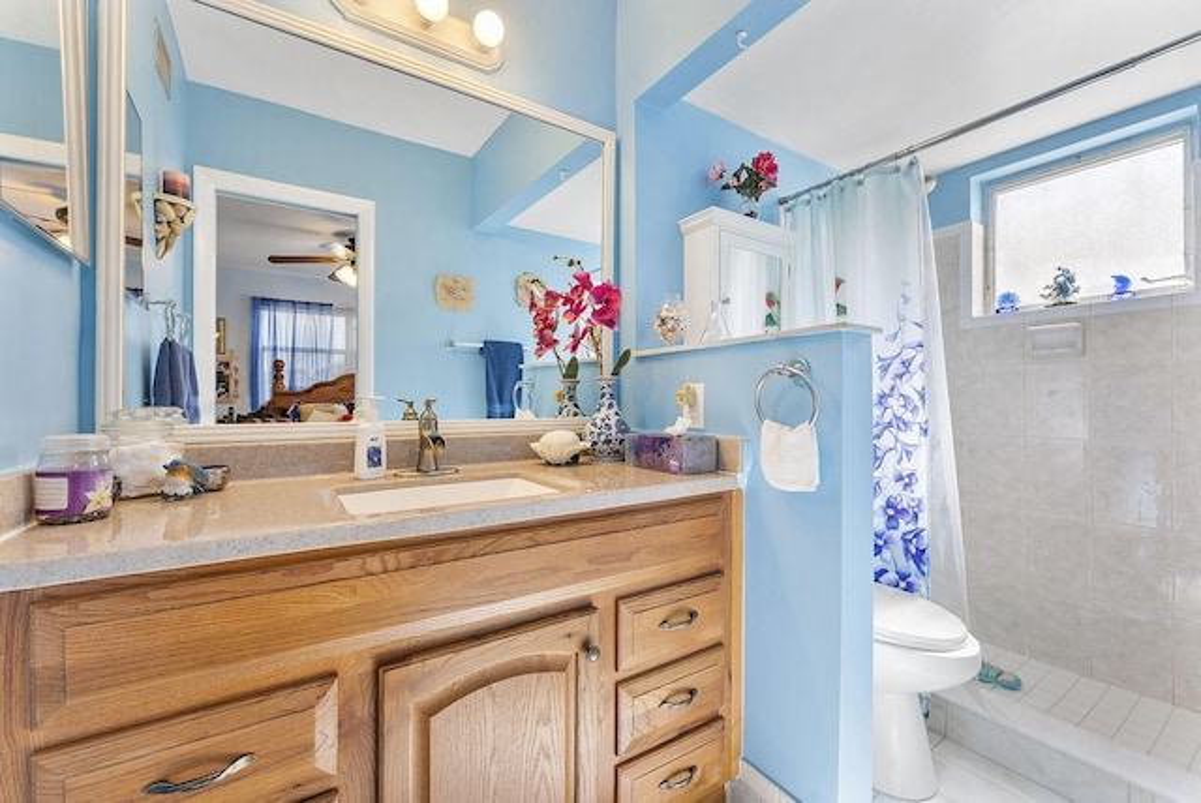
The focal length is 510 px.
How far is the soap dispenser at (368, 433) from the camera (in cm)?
122.1
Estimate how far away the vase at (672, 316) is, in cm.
161.3
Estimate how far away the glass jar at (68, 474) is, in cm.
76.0
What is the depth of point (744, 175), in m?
1.937
